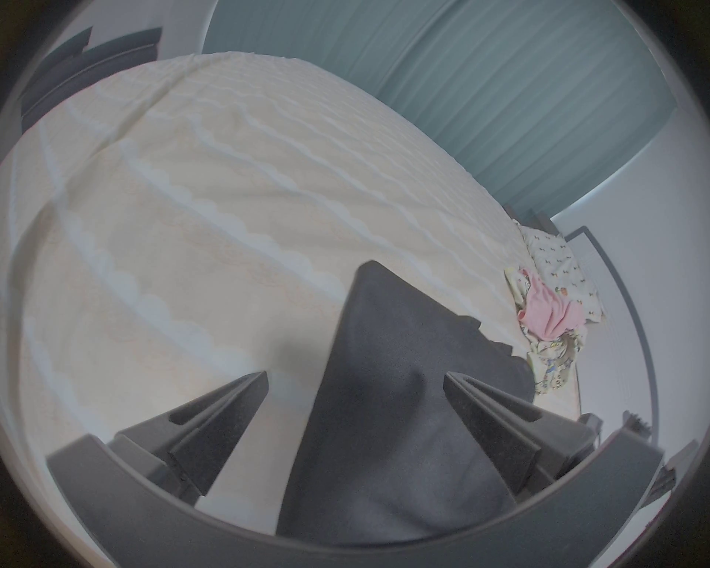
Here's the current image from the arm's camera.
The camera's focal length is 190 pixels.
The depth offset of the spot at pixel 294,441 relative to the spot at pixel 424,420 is -2.9 cm.
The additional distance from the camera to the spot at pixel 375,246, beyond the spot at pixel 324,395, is 9.0 cm.
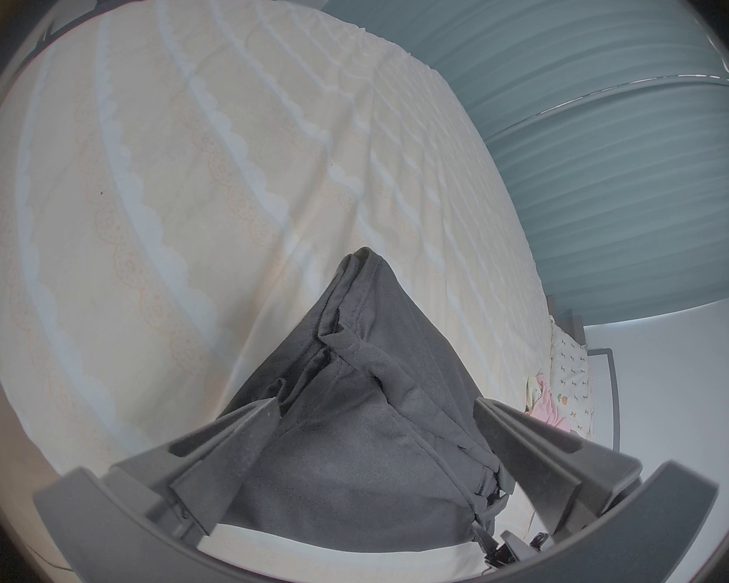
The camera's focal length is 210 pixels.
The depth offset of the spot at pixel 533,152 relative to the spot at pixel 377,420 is 78.3 cm.
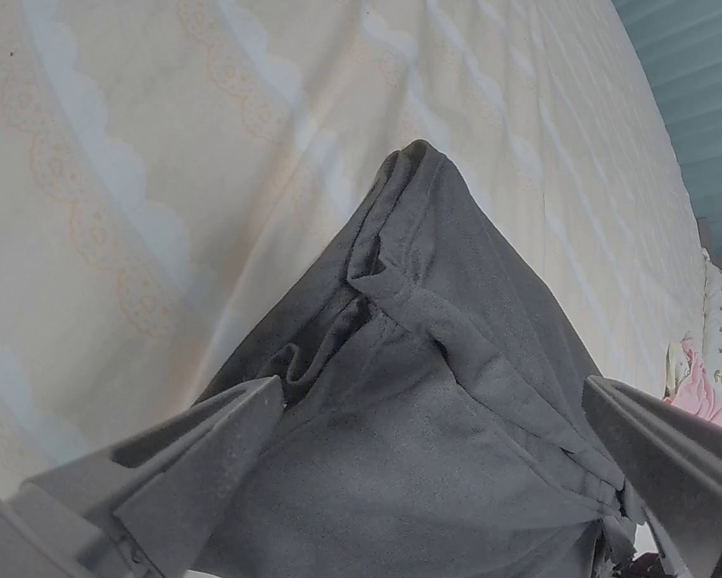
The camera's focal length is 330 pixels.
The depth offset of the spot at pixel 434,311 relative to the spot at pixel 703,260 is -76.7 cm.
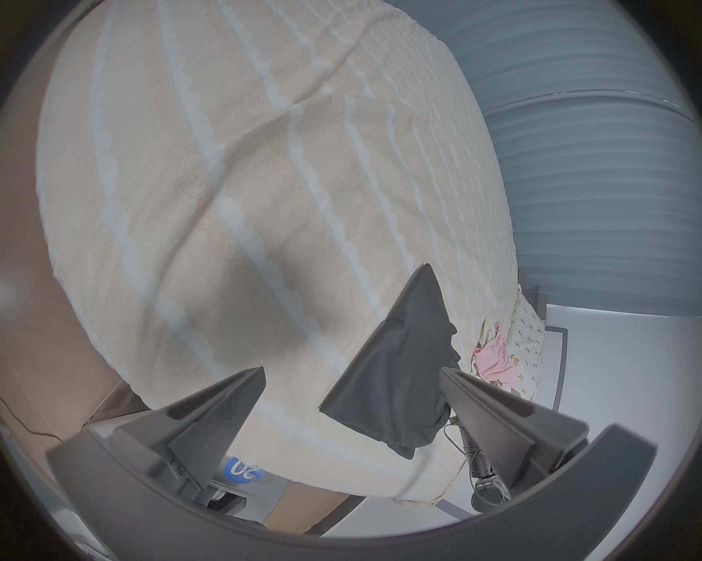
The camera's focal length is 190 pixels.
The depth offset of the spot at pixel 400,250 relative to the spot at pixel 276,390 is 9.0 cm.
